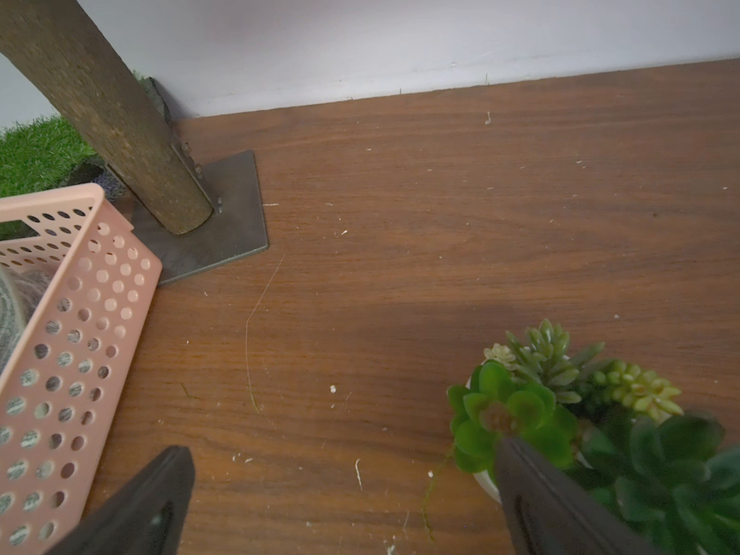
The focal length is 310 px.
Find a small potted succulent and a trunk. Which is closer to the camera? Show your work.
Small potted succulent: pixel (549, 400), depth: about 13.7 cm
Trunk: pixel (104, 110), depth: about 22.5 cm
Depths: 13.7 < 22.5
Closer to the camera: small potted succulent
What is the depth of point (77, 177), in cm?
35.4
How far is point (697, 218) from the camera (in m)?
0.237
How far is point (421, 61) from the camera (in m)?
0.378
